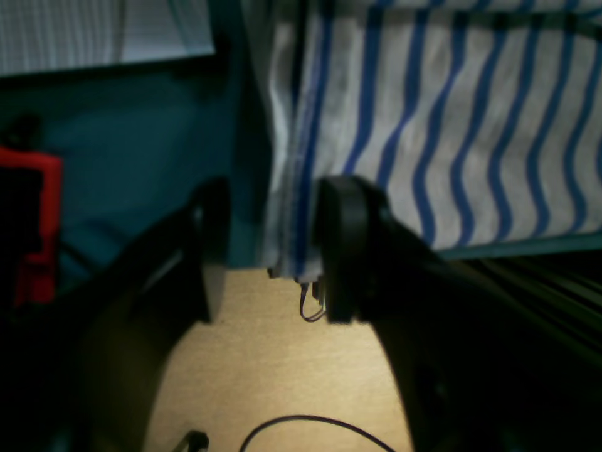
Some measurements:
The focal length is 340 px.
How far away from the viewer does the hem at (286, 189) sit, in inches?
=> 4.5 in, roughly.
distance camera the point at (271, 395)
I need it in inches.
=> About 47.6 in.
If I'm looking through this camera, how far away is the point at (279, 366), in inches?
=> 46.6 in, roughly.
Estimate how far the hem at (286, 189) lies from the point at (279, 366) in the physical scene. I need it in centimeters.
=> 118.3 cm or so.
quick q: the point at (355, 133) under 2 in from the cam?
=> nope
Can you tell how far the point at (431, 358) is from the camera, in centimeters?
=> Approximately 7.2 cm.
